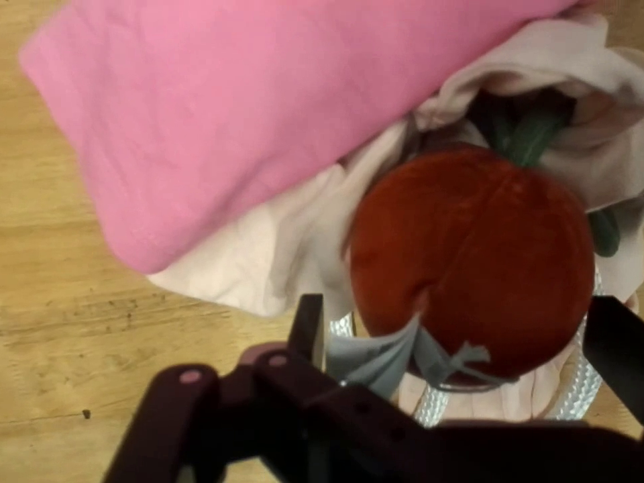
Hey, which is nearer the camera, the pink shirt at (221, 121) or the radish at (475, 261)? The radish.
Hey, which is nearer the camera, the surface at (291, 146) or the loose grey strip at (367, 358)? The loose grey strip at (367, 358).
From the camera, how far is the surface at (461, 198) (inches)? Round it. ~5 in.
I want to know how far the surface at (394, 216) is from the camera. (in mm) ~141 mm.
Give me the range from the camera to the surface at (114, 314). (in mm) ~289 mm.
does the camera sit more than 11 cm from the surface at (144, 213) Yes.
